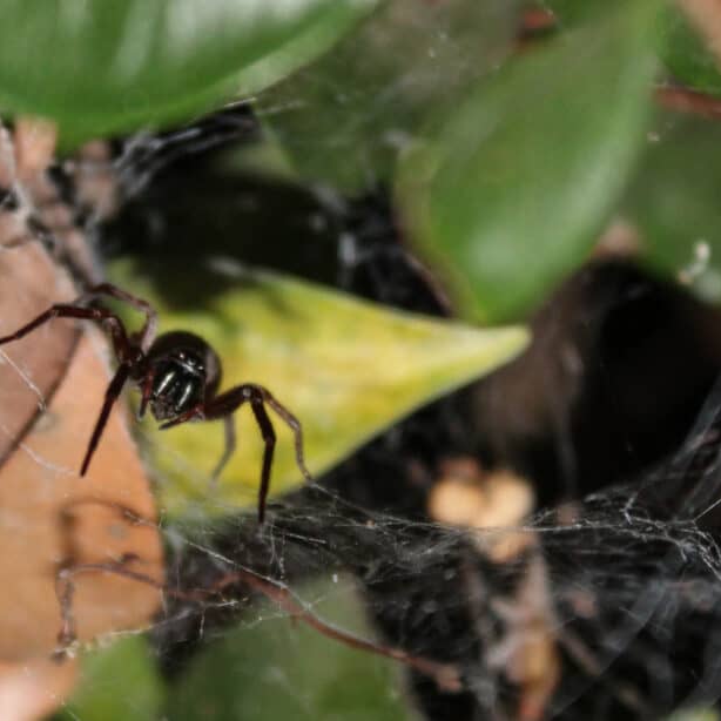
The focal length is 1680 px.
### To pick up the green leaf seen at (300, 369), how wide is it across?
Around 13 millimeters

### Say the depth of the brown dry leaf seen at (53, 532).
Around 100 millimeters

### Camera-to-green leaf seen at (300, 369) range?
Around 110 millimeters

